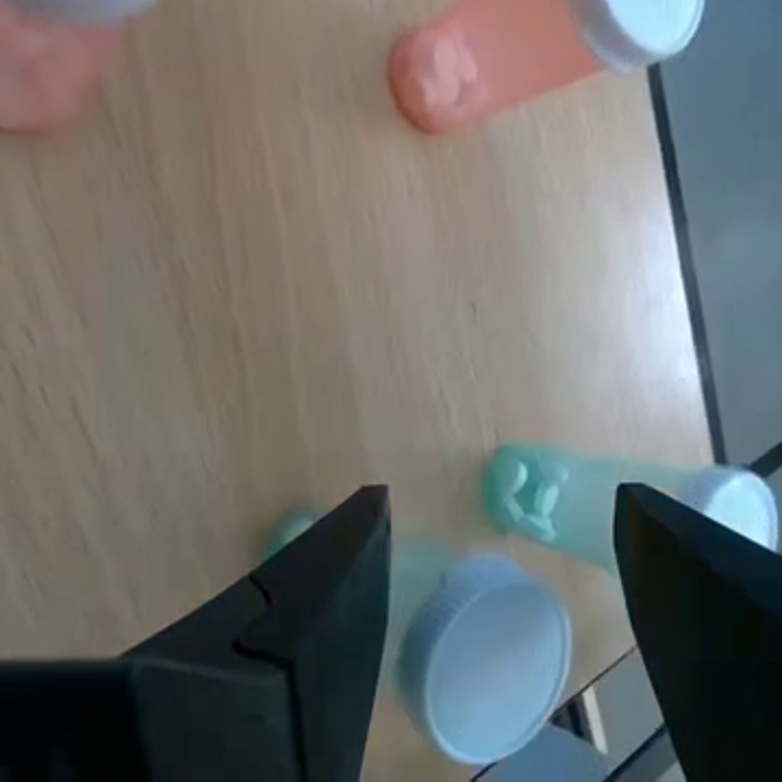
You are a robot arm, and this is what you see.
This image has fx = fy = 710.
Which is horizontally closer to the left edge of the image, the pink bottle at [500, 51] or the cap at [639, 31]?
The pink bottle
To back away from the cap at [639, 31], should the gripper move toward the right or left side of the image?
Left
